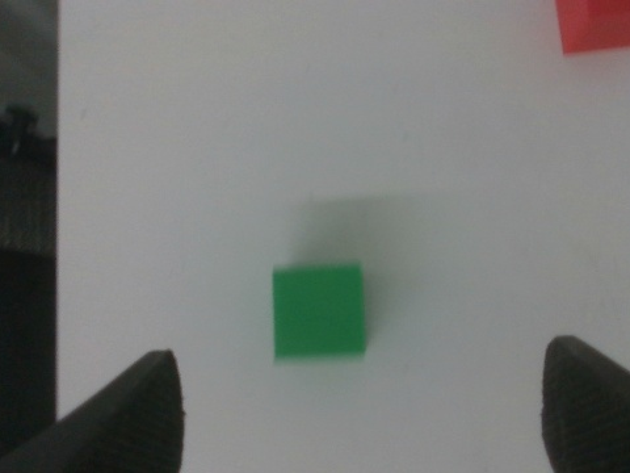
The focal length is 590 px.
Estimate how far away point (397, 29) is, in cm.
39.8
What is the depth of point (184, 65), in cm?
40.4
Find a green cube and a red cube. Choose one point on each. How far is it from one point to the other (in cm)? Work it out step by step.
Green cube: pixel (318, 312), depth ≈ 32.2 cm
Red cube: pixel (610, 22), depth ≈ 34.8 cm
Gap in the image plane ≈ 23.7 cm
Depth gap = 34.8 − 32.2 = 2.6 cm
Distance = √(gap in the image plane² + depth gap²) = √(23.7² + 2.6²) = 23.8 cm
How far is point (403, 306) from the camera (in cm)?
37.1
